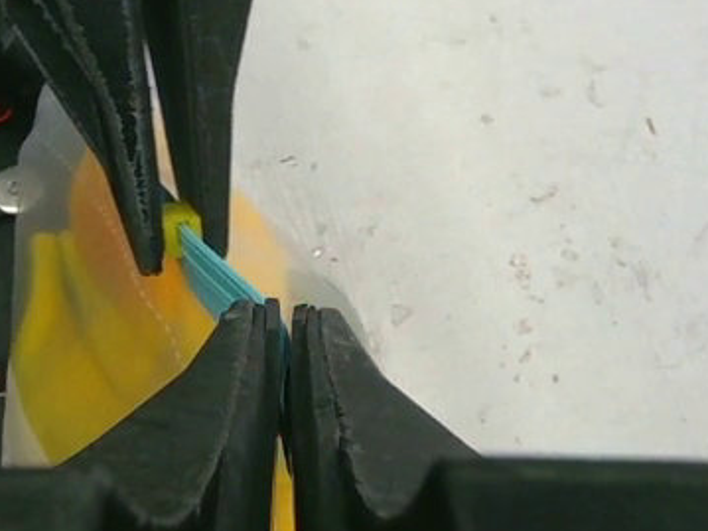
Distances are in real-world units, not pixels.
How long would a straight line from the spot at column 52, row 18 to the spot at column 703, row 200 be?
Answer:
The vector from the spot at column 52, row 18 to the spot at column 703, row 200 has a length of 469mm.
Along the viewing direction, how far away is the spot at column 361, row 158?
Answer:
Seen from the camera, the spot at column 361, row 158 lies at a depth of 526mm.
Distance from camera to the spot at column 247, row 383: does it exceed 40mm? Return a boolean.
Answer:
true
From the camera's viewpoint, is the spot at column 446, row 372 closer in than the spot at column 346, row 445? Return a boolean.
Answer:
false
